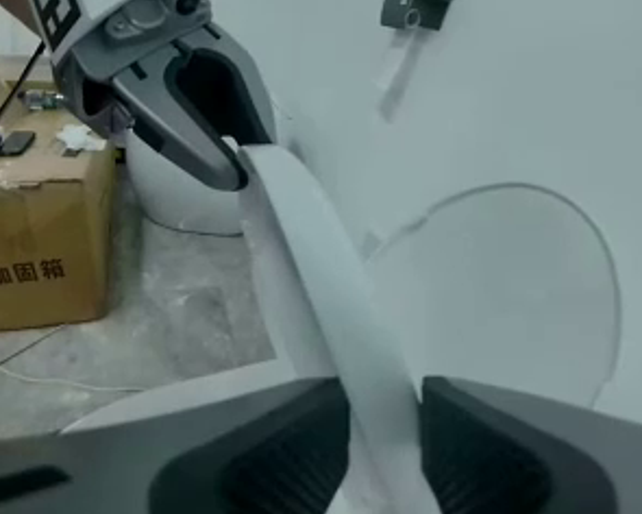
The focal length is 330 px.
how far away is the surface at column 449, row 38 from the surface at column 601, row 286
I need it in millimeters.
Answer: 716 mm.
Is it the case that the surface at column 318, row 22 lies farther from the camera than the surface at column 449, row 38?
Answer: Yep.
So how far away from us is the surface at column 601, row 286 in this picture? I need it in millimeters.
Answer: 231 mm.
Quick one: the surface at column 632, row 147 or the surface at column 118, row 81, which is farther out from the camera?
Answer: The surface at column 632, row 147.
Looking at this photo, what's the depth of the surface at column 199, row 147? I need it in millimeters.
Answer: 196 mm.
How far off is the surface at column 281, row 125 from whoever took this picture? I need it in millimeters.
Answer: 1192 mm.
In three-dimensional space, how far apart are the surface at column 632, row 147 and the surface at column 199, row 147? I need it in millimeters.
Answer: 593 mm.
